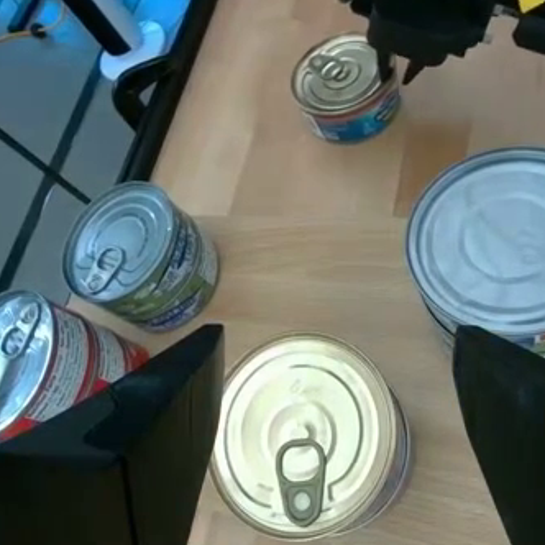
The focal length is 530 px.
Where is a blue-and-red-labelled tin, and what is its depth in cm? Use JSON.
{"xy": [348, 100], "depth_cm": 40.4}
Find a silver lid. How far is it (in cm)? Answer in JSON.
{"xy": [519, 242], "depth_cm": 21.8}
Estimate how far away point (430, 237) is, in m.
0.231
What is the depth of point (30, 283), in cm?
174.5
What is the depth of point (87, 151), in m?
1.935
